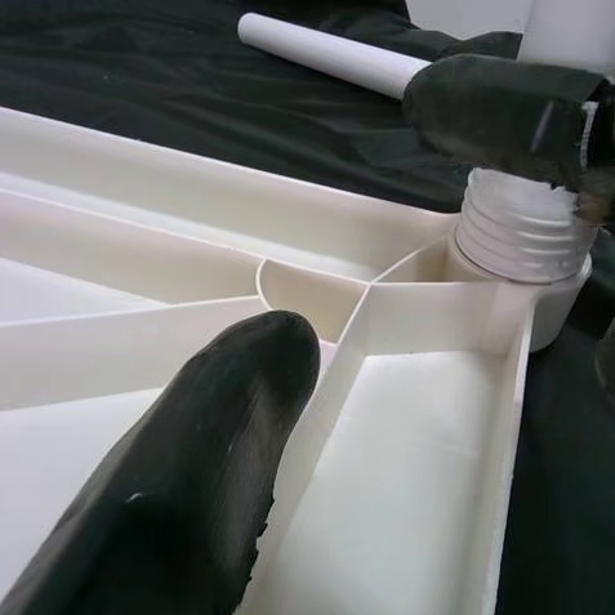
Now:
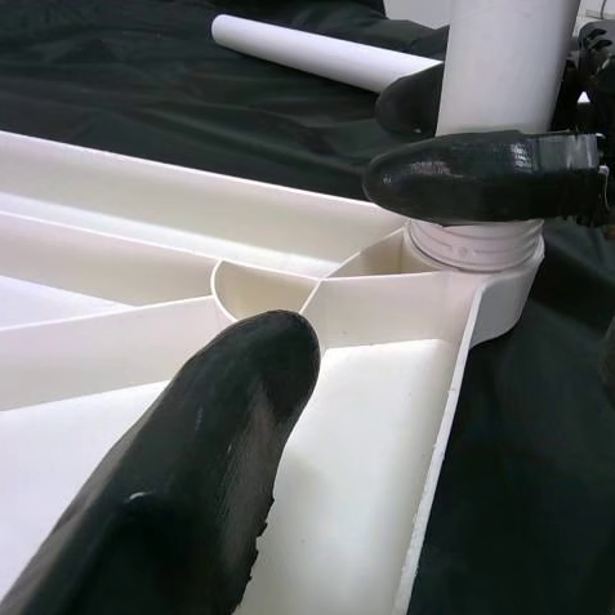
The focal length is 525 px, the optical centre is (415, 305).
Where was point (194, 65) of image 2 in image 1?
[218, 61]
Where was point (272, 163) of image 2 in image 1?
[300, 166]
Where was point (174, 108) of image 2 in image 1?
[198, 104]
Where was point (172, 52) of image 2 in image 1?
[196, 46]
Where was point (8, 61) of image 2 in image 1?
[27, 43]
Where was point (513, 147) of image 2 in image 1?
moved
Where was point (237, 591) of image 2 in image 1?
on the gripper
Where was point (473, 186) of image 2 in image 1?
moved
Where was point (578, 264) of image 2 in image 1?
out of view
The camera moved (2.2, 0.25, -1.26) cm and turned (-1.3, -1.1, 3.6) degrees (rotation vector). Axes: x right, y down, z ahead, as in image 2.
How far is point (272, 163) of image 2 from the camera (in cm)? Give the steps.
Match in image 1: (300, 166)
Lens distortion: small
With the camera's turn undone = (300, 166) rotated by (1.3, 1.1, -3.6) degrees = (301, 161)
Shift in x = 301 - 272 = 29 px
Pixels from centre = 301 - 415 = -114 px
Depth = (focal length * move right - pixels from centre * move ahead) / shift = (525 * 2.2 - (-114) * (-1.26)) / 29 = (1155 - 143.64) / 29 = 1011.36 / 29 = 34.9 cm
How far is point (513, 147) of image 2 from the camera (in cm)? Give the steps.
Match in image 1: it moved, so can't triangulate
Estimated depth ≈ 15.2 cm
